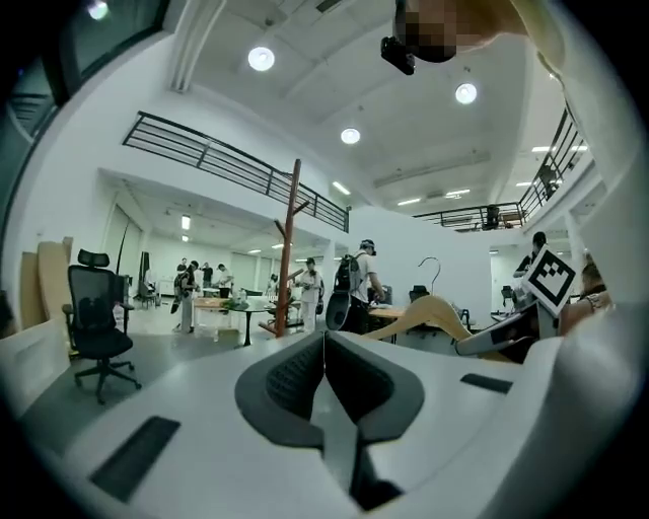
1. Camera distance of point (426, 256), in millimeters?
3613 millimeters
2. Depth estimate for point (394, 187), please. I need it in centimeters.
704.7 centimeters
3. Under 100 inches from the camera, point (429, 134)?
No
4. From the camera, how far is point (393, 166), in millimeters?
5738 millimeters
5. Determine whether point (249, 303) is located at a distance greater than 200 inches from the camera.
No
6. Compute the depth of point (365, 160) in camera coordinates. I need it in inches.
222.0 inches
